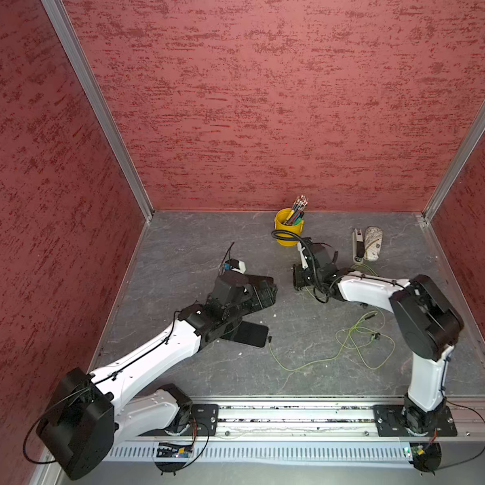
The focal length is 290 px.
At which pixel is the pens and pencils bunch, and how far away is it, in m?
(295, 216), 1.049 m
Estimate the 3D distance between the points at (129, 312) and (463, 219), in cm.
120.1
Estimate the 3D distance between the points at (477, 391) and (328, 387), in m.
0.41
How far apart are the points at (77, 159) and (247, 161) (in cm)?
52.1
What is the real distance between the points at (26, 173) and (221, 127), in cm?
53.8
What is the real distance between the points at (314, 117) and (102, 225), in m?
0.77
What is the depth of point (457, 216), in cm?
109.6
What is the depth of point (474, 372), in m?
0.85
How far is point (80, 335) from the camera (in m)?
0.84
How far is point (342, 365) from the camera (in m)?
0.85
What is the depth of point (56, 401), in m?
0.42
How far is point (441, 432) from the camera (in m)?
0.74
